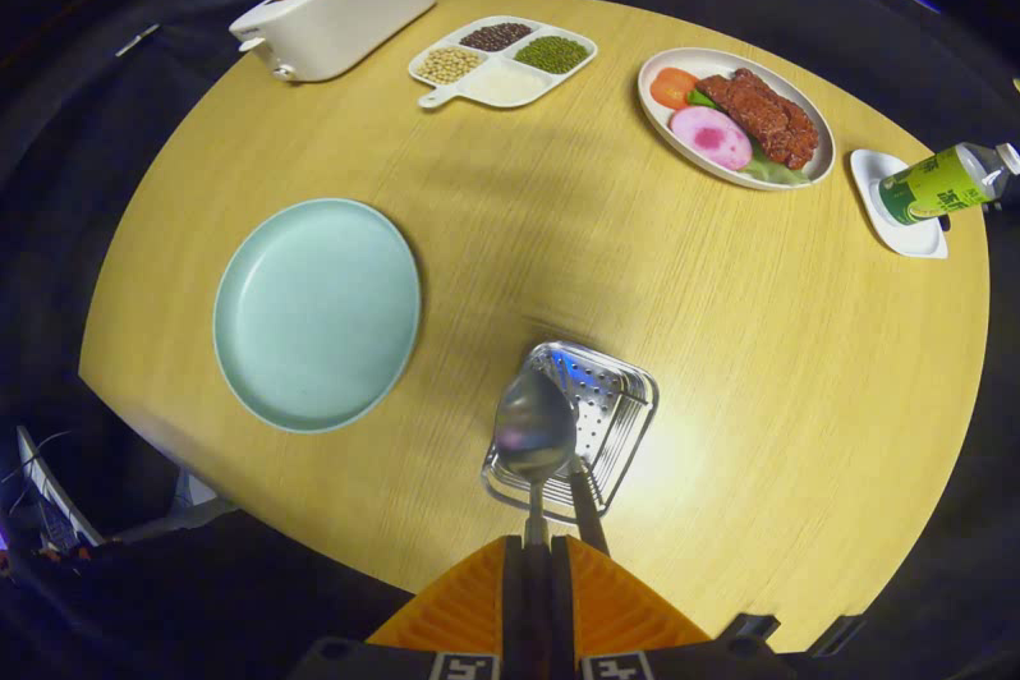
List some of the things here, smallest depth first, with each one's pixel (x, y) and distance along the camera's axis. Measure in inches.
brown meat: [781, 128], 9.9 in
white divided dish: [500, 81], 11.5 in
metal tray: [614, 401], 11.7 in
light green plate: [316, 312], 12.1 in

